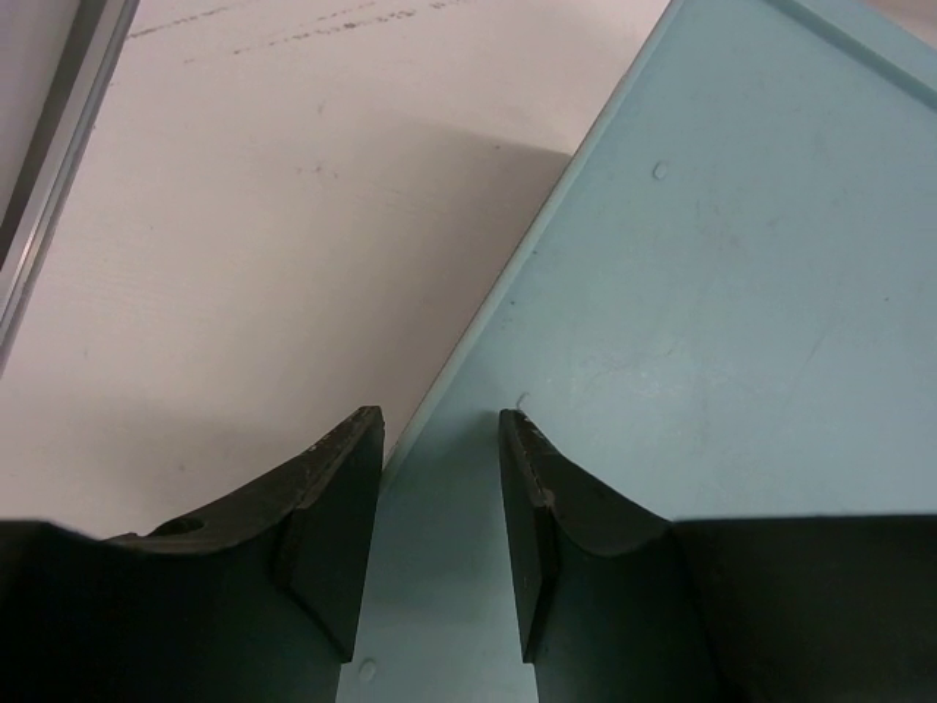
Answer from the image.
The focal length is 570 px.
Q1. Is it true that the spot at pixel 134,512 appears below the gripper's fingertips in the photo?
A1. yes

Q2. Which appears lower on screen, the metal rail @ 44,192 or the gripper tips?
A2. the gripper tips

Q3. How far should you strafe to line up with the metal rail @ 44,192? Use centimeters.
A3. left 24.0 centimeters

